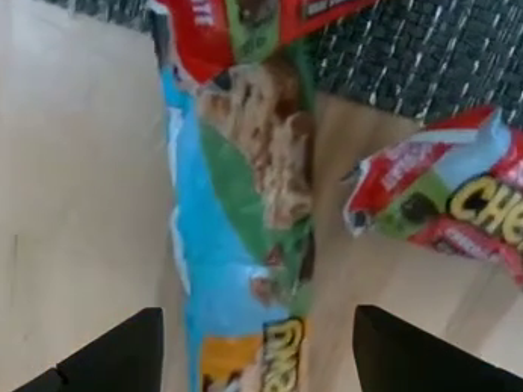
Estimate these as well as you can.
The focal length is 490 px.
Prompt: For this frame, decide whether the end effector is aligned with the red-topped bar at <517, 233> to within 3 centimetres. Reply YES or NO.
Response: NO

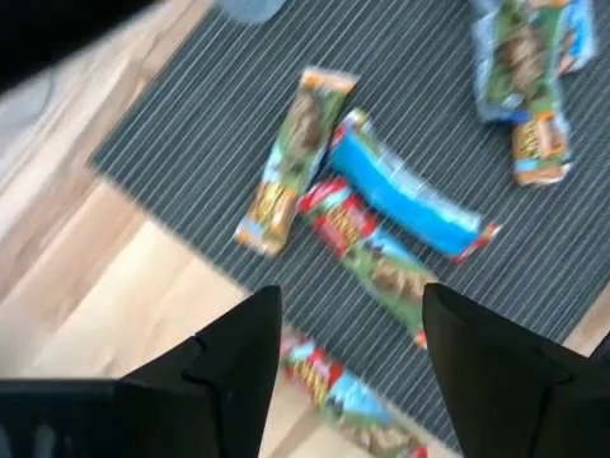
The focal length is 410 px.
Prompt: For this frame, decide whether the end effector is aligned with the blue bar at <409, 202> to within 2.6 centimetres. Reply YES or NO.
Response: NO

